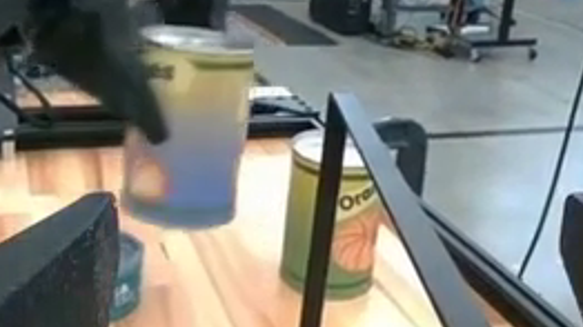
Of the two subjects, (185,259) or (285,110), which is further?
(285,110)

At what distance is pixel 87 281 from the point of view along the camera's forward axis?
0.093 m

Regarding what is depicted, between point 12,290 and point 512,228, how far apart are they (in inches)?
96.26

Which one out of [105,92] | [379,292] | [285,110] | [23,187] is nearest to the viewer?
[105,92]

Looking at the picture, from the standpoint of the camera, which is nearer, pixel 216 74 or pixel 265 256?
pixel 216 74

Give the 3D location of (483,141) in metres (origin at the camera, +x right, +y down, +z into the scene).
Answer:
(0.830, -0.101, 3.125)

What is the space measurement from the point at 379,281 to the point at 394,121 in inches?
8.60

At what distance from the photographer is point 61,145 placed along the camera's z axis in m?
0.695

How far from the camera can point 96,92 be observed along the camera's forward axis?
372 mm

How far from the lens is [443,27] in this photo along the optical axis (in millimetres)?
4575

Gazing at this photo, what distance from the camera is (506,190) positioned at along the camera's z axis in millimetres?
2653

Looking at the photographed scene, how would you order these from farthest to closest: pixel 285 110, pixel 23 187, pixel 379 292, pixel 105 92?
pixel 285 110 > pixel 23 187 > pixel 379 292 > pixel 105 92

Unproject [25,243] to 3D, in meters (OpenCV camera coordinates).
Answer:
(-0.032, 0.009, 0.086)

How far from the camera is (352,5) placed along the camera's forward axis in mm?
4598

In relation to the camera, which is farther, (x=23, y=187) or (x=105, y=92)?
(x=23, y=187)

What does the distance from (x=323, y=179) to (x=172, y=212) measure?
0.098 metres

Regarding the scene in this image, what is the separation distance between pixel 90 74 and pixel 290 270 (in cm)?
21.3

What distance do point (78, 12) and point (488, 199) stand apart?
2382 mm

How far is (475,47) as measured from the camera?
4390 millimetres

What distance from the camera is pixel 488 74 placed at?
13.381 ft

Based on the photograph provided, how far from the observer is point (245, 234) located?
0.572 metres

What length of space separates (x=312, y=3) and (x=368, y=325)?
4507 millimetres

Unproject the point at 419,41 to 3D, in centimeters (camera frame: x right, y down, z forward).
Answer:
(79.8, -76.9, 446.1)
